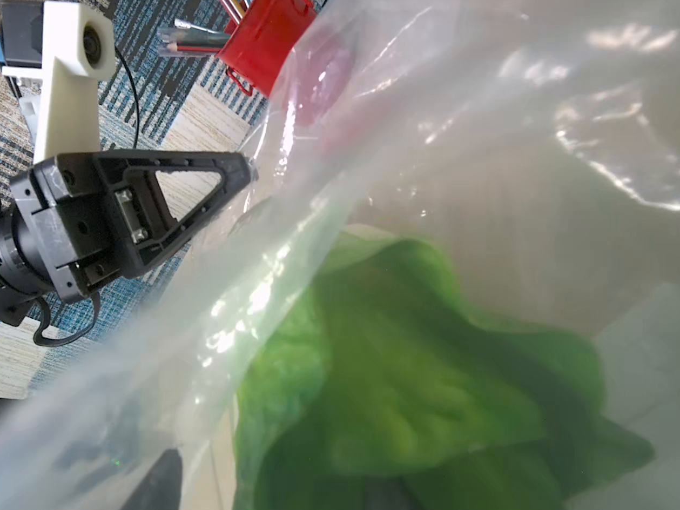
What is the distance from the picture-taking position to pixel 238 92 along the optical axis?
58.3 cm

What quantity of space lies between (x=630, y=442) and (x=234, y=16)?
42.4 cm

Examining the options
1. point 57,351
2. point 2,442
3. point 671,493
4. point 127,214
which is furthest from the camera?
point 57,351

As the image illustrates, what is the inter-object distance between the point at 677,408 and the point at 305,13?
35.4 cm

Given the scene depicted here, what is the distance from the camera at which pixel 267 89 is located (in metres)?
0.368

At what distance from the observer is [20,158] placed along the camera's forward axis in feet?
1.519

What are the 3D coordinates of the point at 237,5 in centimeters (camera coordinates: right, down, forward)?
(-10.7, -23.9, 36.2)

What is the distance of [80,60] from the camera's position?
0.169 metres

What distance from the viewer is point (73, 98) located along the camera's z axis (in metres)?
0.177

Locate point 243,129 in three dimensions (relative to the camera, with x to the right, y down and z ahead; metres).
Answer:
(-0.168, -0.200, 0.603)

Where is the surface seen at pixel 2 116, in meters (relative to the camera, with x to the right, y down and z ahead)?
(-0.476, -0.184, 0.437)

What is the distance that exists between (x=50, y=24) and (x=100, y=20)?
2.5 cm

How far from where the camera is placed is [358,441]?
94mm

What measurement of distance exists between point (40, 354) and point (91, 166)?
60.8cm

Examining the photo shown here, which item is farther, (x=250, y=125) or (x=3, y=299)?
(x=250, y=125)

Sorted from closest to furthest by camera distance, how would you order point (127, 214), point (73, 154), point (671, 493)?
point (671, 493) → point (73, 154) → point (127, 214)

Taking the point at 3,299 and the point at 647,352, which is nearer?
the point at 647,352

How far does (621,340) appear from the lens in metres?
0.143

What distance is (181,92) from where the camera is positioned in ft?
1.772

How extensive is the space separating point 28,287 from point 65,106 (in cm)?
10.5

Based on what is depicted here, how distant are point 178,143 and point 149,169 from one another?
1.406 ft

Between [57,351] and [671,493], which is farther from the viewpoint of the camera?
[57,351]

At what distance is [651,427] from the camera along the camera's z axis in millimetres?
129
